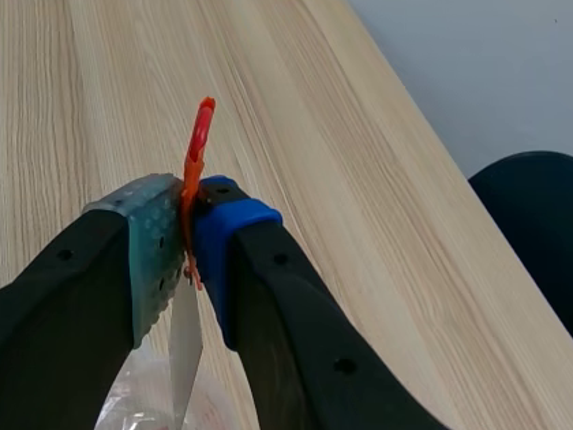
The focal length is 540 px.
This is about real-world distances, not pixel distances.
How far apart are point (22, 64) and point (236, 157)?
257mm

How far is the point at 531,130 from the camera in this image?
2.775 feet

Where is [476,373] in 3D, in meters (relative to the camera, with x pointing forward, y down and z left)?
(0.475, 0.133, -0.160)

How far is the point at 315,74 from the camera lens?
653 millimetres

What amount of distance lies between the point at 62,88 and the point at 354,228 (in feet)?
1.106

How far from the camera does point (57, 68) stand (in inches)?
21.86

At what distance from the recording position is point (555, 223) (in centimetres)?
56.0

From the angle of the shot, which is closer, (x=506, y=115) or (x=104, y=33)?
(x=104, y=33)

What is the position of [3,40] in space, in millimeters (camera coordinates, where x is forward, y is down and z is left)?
(559, -195, 317)

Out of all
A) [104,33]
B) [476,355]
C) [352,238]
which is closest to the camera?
[476,355]

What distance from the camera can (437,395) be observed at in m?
0.455

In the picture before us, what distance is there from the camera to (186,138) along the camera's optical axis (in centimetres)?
54.5

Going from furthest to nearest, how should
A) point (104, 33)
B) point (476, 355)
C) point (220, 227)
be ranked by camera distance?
point (104, 33), point (476, 355), point (220, 227)

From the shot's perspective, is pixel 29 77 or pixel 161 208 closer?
pixel 161 208

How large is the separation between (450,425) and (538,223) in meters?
0.239

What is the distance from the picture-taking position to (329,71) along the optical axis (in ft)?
2.168

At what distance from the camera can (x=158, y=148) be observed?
0.529 m

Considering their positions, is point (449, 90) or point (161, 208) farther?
point (449, 90)

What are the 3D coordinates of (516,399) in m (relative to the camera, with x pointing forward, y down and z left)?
(0.471, 0.153, -0.191)

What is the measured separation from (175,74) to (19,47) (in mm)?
176

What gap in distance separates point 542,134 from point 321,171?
0.459 m

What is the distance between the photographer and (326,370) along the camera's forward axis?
0.218ft

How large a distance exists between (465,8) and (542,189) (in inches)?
12.03
